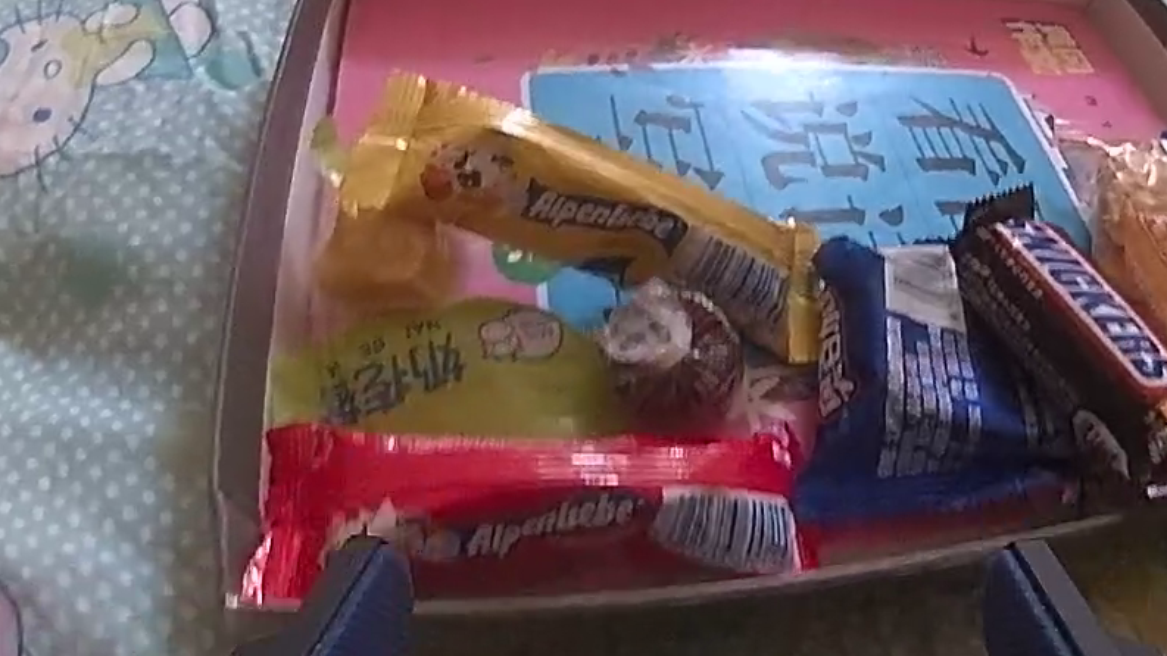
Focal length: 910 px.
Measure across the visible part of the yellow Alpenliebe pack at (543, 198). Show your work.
Actual size ≈ 10.9 cm
Edges: (360, 141), (810, 283)
Apparent size = √((810 - 360)² + (283 - 141)²) = 472 px
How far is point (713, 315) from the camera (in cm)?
18.3
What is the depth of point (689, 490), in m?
0.168
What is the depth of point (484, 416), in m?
0.186
